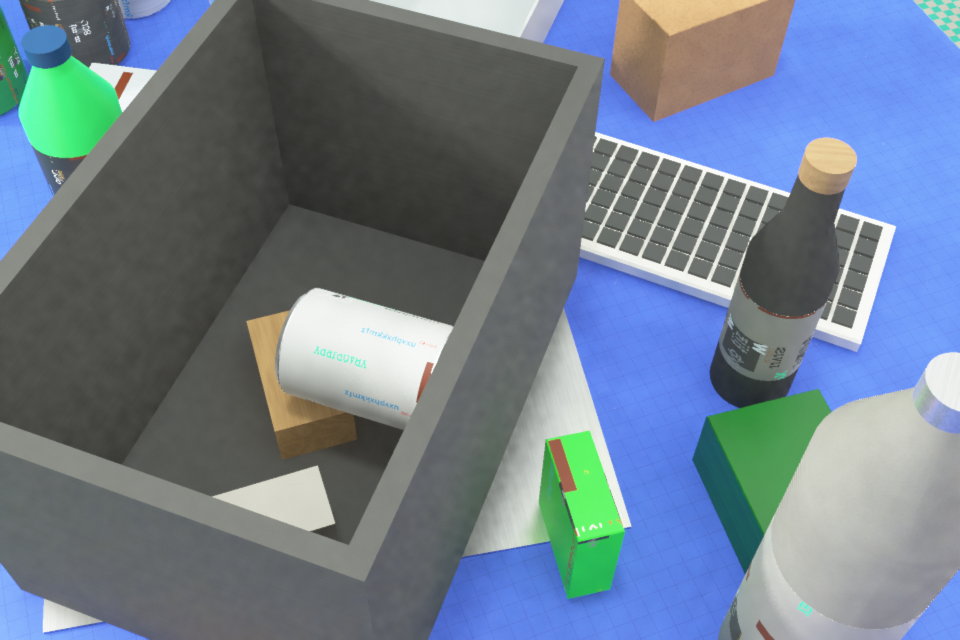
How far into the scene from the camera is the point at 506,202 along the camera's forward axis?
2.722 feet

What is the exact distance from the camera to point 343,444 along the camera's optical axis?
789 millimetres

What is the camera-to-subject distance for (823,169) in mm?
644

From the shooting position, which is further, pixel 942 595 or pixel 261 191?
pixel 261 191

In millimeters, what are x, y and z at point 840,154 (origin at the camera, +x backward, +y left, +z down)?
(-651, -211, -97)

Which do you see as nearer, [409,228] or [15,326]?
[15,326]

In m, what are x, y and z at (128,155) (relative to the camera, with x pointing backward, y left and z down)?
(-0.671, 0.212, -0.099)

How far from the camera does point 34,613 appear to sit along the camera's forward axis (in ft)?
2.354

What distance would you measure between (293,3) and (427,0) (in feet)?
1.200

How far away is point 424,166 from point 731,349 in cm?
26.1

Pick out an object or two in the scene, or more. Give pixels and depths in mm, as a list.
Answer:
- box (580, 514): 667 mm

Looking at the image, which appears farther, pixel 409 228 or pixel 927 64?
pixel 927 64

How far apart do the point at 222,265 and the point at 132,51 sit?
0.327 m

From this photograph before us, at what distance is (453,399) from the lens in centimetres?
56.7

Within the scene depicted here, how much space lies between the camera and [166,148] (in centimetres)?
71.2

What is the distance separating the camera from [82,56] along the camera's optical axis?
1.000 m

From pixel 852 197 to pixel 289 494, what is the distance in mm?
547

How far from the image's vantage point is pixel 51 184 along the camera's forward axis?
833 millimetres
